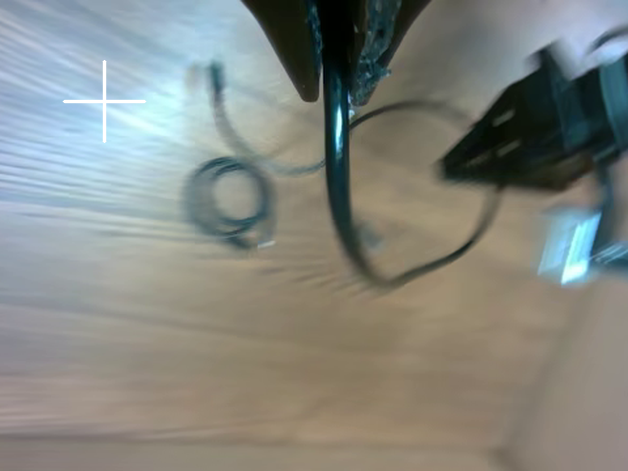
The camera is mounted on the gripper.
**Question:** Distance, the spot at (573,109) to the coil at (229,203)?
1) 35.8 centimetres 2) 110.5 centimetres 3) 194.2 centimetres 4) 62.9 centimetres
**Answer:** 1

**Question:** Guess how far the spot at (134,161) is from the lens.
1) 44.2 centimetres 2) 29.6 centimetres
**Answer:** 1

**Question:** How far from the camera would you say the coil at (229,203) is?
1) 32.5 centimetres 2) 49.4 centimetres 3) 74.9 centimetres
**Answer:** 2

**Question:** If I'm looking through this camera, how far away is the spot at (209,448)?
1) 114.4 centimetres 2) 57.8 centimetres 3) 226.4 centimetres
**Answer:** 2

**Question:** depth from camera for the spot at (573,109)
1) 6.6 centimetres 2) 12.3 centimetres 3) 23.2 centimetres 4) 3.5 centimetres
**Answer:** 3

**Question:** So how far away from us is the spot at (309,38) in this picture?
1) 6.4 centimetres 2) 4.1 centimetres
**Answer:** 1

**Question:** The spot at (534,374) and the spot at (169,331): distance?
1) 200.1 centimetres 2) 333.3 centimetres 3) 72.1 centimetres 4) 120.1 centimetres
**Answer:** 3

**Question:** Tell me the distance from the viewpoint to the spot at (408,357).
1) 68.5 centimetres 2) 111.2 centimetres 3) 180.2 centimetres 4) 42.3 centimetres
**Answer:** 1

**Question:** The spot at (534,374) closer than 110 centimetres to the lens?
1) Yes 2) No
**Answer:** 1

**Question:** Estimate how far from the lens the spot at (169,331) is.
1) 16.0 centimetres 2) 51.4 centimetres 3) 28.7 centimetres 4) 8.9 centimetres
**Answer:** 2

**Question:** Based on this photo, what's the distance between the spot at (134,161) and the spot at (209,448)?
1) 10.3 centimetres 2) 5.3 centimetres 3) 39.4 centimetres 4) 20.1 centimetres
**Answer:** 3

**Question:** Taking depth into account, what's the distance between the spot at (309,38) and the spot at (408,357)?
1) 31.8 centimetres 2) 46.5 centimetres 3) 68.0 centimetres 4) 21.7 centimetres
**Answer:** 3

